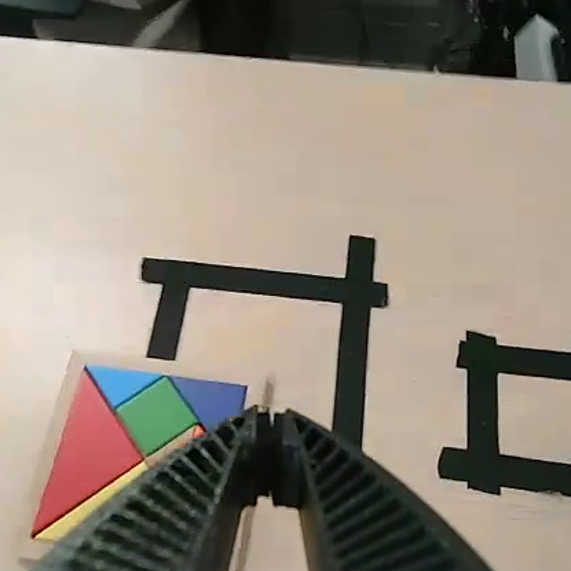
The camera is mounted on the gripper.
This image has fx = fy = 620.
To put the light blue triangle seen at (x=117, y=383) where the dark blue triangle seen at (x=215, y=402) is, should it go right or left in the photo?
right
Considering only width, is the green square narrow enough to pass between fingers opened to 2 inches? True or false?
true
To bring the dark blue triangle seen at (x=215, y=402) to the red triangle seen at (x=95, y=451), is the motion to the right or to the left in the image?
left
